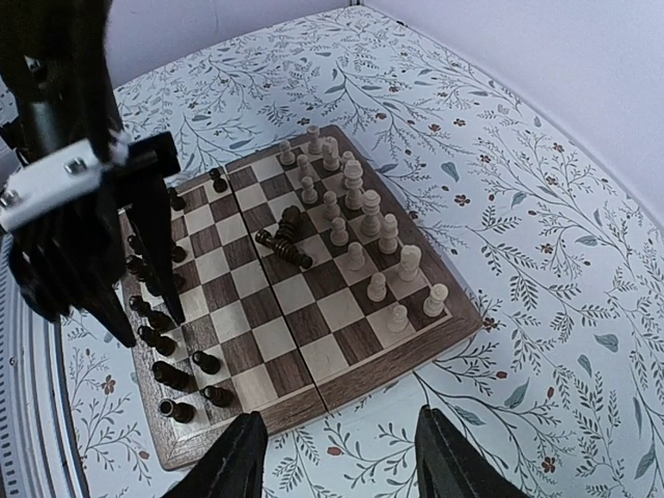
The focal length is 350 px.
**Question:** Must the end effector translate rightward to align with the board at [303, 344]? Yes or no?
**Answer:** no

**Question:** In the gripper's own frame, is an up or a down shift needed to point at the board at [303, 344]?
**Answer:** down

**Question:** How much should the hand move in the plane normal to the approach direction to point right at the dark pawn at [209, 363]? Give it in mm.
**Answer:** left: 98 mm / down: 103 mm

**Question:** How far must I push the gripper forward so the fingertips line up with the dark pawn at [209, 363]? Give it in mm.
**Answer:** 129 mm

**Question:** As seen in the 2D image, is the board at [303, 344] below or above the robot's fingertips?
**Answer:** above

